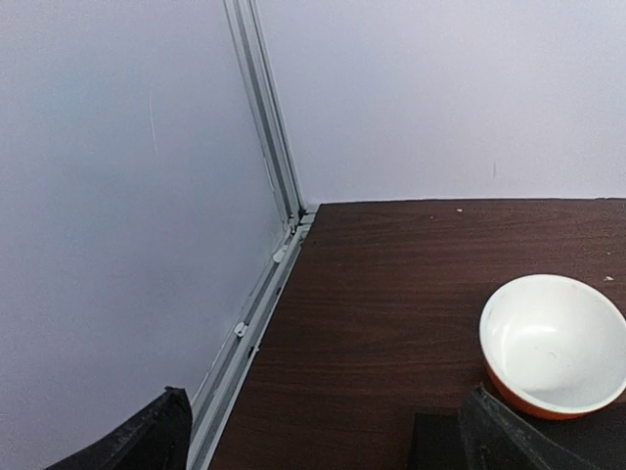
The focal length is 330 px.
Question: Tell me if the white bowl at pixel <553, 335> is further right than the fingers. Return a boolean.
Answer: True

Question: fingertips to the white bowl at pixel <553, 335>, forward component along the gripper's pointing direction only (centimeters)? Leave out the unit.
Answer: 10.1

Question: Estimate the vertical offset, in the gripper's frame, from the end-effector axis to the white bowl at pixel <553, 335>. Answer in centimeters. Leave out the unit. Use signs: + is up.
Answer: -6.8

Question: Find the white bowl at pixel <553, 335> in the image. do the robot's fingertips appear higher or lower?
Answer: Lower

